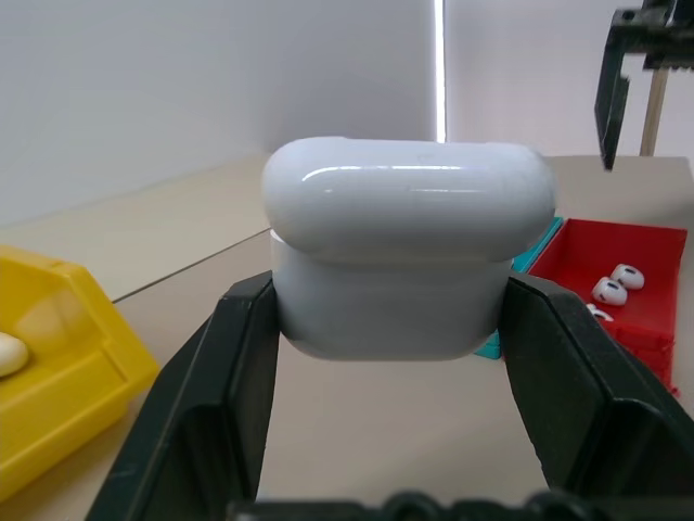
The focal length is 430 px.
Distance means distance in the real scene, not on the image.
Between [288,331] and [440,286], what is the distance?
0.109ft

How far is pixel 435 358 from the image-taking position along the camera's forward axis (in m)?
0.093

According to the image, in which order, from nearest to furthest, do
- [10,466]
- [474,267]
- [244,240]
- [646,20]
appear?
[474,267], [10,466], [646,20], [244,240]

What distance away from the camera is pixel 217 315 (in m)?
0.075

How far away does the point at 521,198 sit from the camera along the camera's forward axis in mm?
69

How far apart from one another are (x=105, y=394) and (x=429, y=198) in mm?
170

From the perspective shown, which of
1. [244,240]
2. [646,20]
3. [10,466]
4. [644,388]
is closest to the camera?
[644,388]

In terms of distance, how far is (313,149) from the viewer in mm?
72

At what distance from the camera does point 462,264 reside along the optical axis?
8.1cm

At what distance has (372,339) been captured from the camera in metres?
0.089

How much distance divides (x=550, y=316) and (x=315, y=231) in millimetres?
43

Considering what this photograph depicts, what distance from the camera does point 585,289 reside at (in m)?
0.272

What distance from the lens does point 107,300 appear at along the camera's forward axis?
0.198 m

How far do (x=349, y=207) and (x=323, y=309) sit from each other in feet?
0.084

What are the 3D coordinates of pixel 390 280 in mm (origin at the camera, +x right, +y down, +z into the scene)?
(8, 3, 83)

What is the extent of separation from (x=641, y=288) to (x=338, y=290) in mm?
258

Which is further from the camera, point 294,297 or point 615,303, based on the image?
point 615,303

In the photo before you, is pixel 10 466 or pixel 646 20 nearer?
pixel 10 466

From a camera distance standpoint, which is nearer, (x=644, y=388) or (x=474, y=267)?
(x=644, y=388)

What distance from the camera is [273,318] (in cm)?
9.0

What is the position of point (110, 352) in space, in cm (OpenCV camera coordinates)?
(-10.3, 3.9, 18.2)

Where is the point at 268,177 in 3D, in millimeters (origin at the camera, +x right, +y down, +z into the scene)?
(-13, -14, 71)
